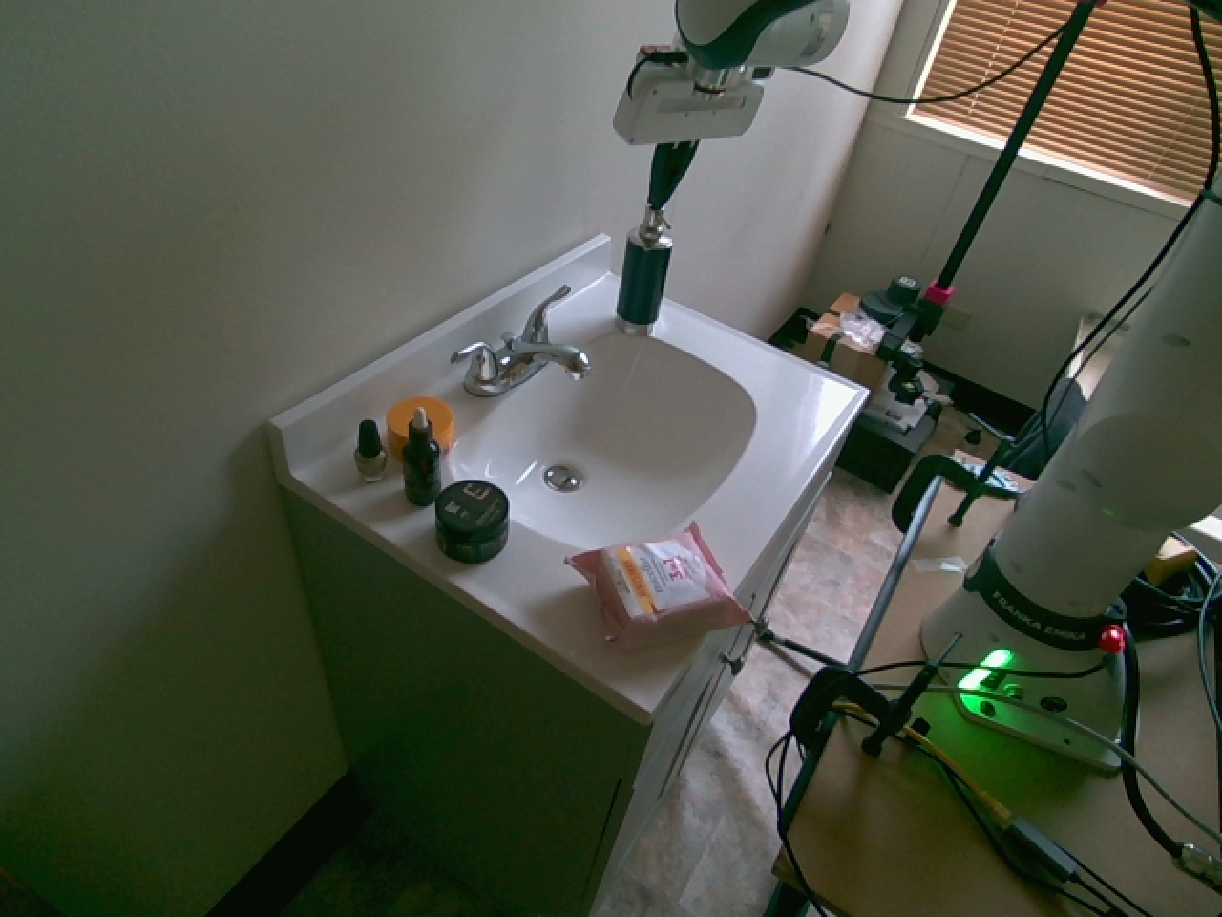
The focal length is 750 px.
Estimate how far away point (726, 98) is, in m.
0.891
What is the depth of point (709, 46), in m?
0.687
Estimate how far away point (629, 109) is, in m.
0.829
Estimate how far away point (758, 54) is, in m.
0.703
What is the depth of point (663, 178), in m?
0.937
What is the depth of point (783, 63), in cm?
74.1
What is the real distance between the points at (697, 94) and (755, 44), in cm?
17.0
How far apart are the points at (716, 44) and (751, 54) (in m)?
0.037
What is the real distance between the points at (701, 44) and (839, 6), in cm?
14.8
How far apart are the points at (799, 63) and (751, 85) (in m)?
0.136
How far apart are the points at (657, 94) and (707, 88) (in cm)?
6.5
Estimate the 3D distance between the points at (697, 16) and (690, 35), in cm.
1.9
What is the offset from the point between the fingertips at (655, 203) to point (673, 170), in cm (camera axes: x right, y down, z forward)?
1.9, -2.5, -4.5
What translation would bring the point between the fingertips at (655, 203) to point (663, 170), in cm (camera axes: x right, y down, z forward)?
0.6, -2.3, -5.2
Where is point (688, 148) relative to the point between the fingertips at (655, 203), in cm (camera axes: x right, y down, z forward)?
3.6, -4.8, -6.0
